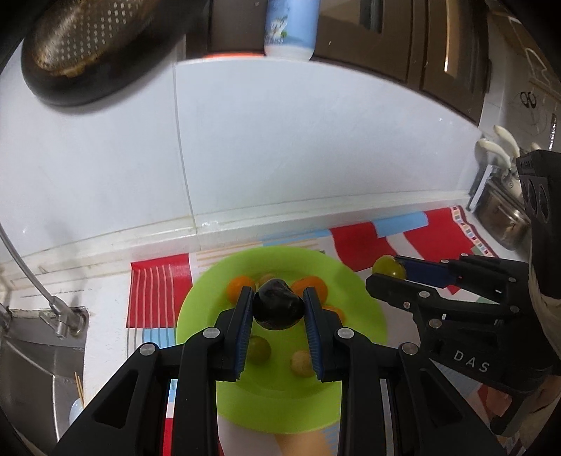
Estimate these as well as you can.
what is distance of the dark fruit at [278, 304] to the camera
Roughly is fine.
I'd say 10 cm.
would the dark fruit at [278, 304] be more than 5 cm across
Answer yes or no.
No.
